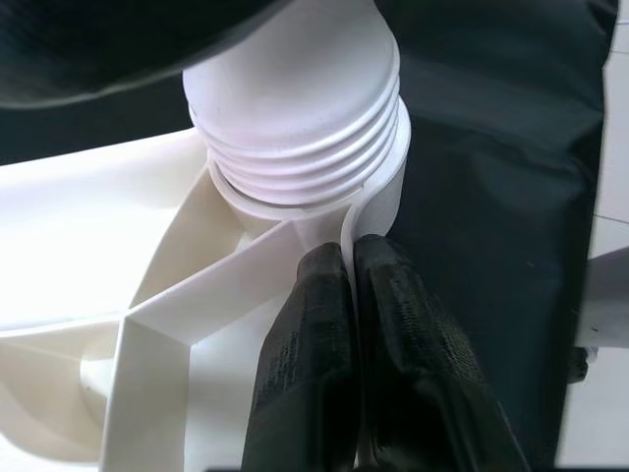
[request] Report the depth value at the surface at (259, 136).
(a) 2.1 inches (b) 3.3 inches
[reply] (b)
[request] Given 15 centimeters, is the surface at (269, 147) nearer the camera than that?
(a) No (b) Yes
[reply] (b)
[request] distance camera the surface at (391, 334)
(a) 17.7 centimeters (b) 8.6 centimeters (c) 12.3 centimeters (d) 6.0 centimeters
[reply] (d)
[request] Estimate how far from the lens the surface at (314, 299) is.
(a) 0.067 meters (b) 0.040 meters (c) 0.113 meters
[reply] (a)
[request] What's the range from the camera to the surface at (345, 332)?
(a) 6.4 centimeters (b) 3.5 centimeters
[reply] (a)
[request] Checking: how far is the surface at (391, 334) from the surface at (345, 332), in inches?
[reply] 0.3 inches.
